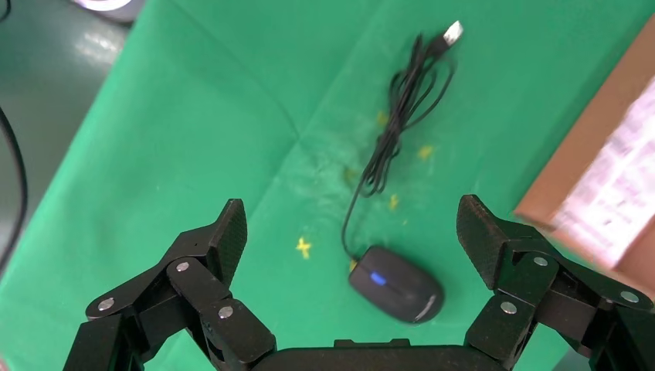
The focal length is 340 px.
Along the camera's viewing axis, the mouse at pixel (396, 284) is 34.3 cm out.
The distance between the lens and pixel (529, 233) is 11.7 cm.
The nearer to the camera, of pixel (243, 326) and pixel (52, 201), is pixel (243, 326).
